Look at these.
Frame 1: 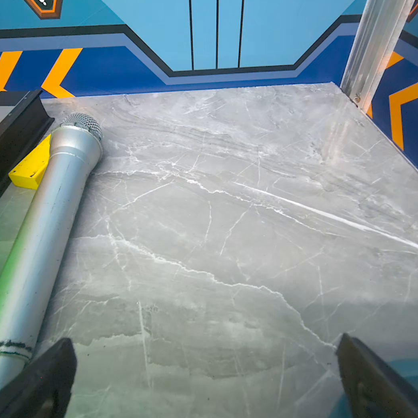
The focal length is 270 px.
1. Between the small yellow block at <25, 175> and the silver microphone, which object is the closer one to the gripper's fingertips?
the silver microphone
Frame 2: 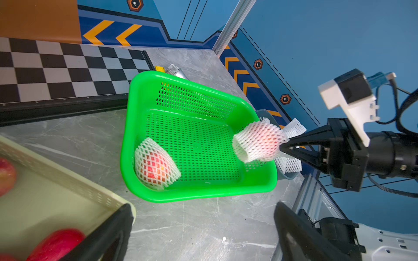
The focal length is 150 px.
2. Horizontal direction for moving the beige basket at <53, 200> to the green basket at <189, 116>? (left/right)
right
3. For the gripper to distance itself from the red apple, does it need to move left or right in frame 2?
right
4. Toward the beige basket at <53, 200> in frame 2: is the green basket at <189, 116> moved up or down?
down
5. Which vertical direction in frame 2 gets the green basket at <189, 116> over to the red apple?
down
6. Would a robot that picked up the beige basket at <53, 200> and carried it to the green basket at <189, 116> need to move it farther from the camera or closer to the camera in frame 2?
farther
